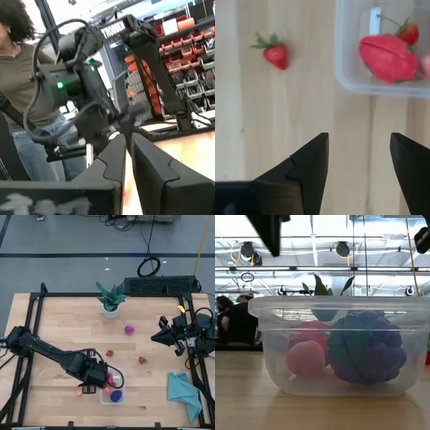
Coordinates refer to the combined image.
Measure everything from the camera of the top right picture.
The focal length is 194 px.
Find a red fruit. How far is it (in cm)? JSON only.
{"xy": [388, 57], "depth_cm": 19.6}
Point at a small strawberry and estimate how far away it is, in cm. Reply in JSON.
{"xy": [408, 33], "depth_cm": 20.9}
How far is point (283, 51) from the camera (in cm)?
23.7
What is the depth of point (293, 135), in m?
0.275
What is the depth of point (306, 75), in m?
0.260
